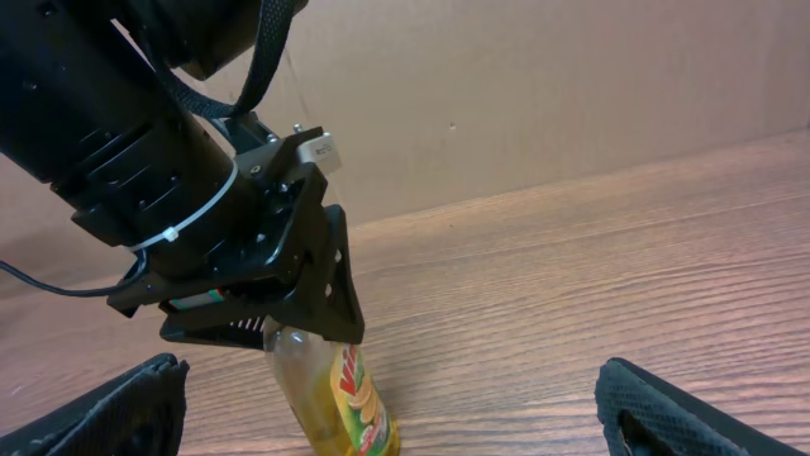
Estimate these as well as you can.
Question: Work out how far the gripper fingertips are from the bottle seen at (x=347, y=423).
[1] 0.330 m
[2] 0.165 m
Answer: 2

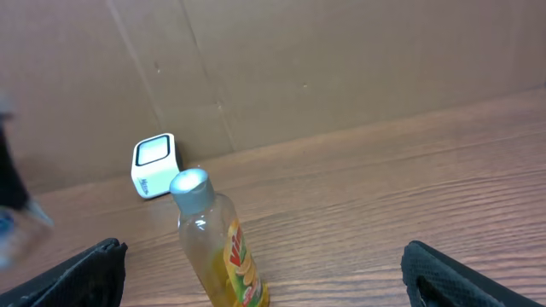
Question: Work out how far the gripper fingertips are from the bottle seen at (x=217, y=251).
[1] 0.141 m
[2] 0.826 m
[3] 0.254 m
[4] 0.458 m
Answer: 1

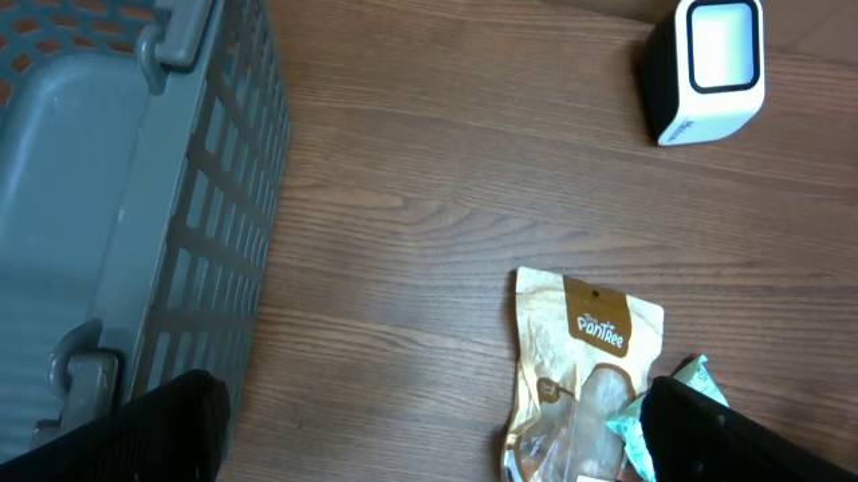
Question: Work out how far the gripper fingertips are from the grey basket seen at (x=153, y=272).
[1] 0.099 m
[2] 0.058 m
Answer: 1

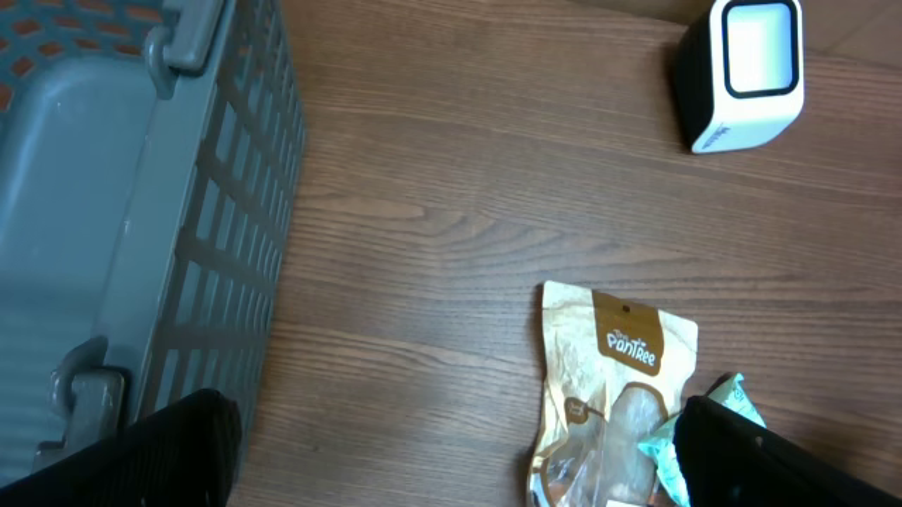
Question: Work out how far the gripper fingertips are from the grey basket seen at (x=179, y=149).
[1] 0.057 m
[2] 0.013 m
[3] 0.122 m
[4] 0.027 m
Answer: 3

